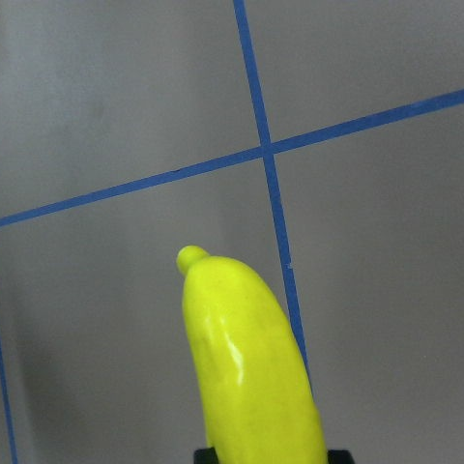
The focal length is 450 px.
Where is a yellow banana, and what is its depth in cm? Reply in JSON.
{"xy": [260, 413], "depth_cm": 14.0}
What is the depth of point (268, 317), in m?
0.160
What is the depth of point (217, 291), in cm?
16.5
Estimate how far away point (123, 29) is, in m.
0.458
